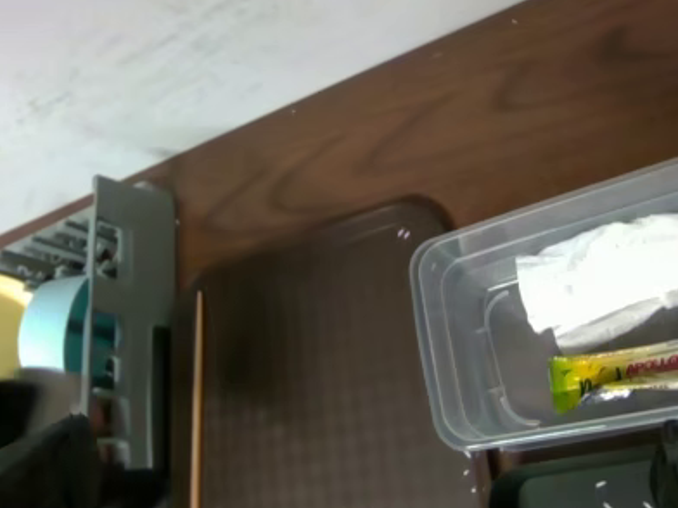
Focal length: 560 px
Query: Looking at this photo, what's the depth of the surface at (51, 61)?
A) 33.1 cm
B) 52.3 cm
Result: B) 52.3 cm
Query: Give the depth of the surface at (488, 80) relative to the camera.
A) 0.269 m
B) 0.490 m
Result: B) 0.490 m
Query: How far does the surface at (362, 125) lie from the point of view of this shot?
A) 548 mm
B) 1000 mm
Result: A) 548 mm
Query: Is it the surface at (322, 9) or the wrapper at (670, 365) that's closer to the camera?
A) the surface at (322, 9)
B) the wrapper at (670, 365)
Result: B) the wrapper at (670, 365)
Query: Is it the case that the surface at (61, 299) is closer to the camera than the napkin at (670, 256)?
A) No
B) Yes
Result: A) No
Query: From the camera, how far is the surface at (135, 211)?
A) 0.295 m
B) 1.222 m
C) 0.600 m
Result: C) 0.600 m
